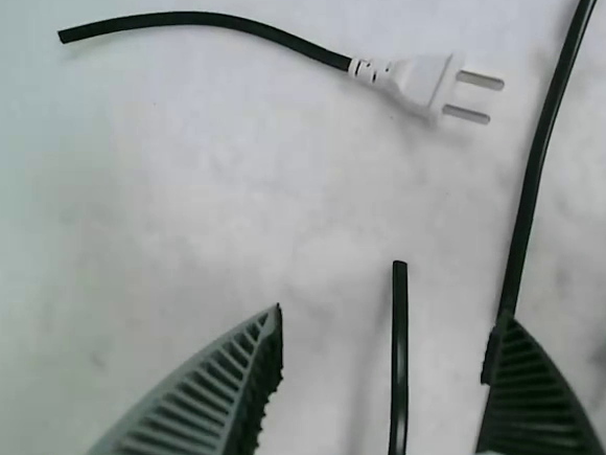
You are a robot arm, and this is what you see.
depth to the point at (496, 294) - 6 inches
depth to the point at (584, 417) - 4 inches
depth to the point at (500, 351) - 4 inches
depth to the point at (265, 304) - 7 inches
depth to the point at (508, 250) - 6 inches
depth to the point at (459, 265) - 6 inches
